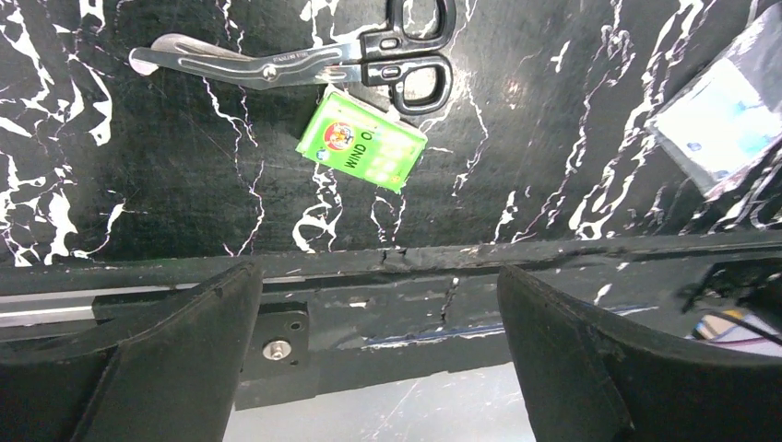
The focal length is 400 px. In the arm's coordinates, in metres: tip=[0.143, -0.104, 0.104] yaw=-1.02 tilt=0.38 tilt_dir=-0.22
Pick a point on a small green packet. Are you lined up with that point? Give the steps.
Small green packet: at (362, 145)
Going straight down, the gripper lands at: (334, 166)
Error right in the picture ≈ 0.011 m
Error up in the picture ≈ 0.020 m
Picture right, in the arm's axes = (cos(yaw), sin(yaw)) = (cos(-1.02), sin(-1.02)) = (0.523, -0.852)
Picture up, in the arm's axes = (-sin(yaw), cos(yaw)) = (0.852, 0.523)
Move = error right × picture right + error up × picture up = 0.011 × (0.523, -0.852) + 0.020 × (0.852, 0.523) = (0.023, 0.001) m
Target = tip + move = (0.143, -0.104) + (0.023, 0.001) = (0.166, -0.103) m
Distance to move = √(0.023² + 0.001²) = 0.023 m
Lined up (within 0.02 m)? 0.023 ≥ 0.02, so no
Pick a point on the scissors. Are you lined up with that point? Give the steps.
Scissors: at (375, 60)
Going straight down, the gripper lands at: (334, 166)
Error right in the picture ≈ 0.023 m
Error up in the picture ≈ 0.055 m
Picture right, in the arm's axes = (cos(yaw), sin(yaw)) = (cos(-1.02), sin(-1.02)) = (0.523, -0.852)
Picture up, in the arm's axes = (-sin(yaw), cos(yaw)) = (0.852, 0.523)
Move = error right × picture right + error up × picture up = 0.023 × (0.523, -0.852) + 0.055 × (0.852, 0.523) = (0.059, 0.009) m
Target = tip + move = (0.143, -0.104) + (0.059, 0.009) = (0.202, -0.095) m
Distance to move = √(0.059² + 0.009²) = 0.060 m
Lined up (within 0.02 m)? 0.060 ≥ 0.02, so no
